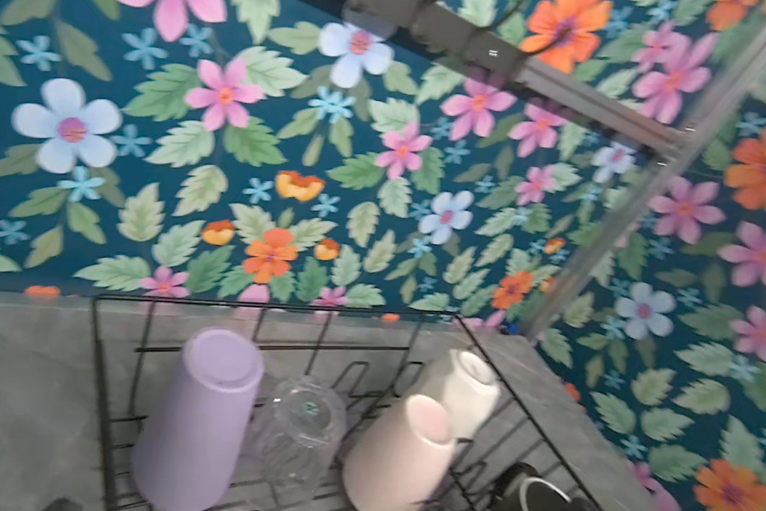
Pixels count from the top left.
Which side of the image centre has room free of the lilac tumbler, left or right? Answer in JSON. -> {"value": "right"}
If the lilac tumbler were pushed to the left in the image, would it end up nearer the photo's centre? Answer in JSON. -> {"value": "no"}
